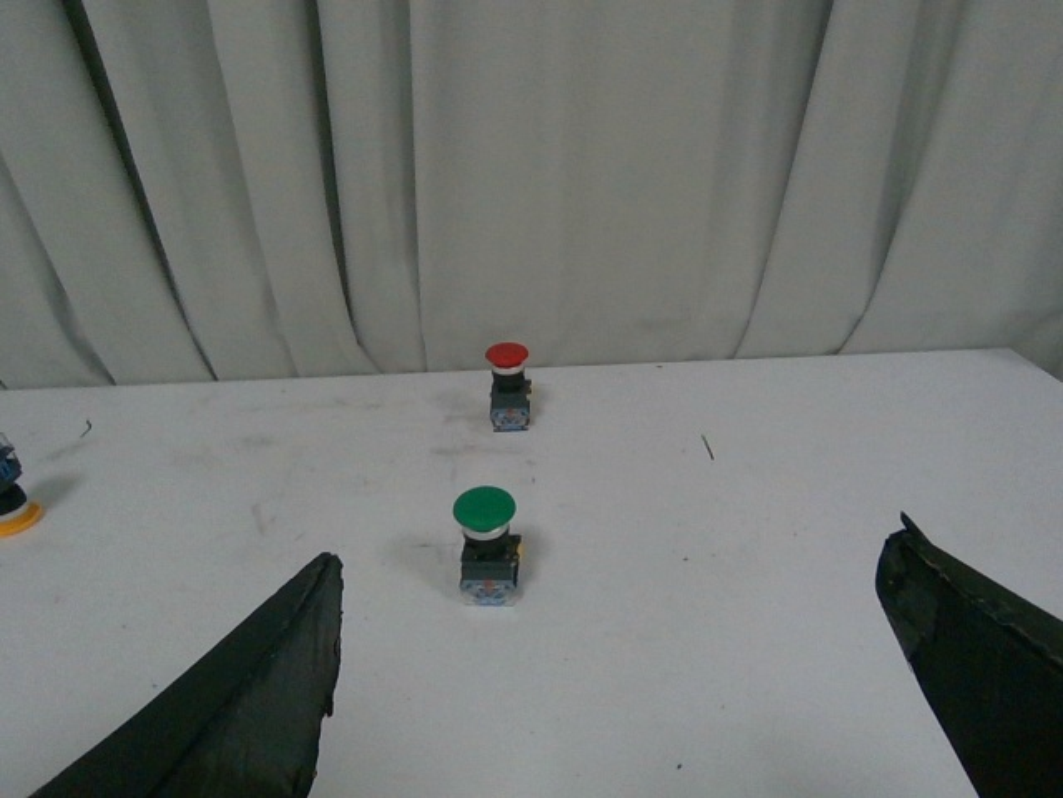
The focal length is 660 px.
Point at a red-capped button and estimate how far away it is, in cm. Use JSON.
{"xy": [507, 356], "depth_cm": 58.0}
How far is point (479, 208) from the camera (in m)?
0.594
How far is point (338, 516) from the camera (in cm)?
51.9
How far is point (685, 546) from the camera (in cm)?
47.8
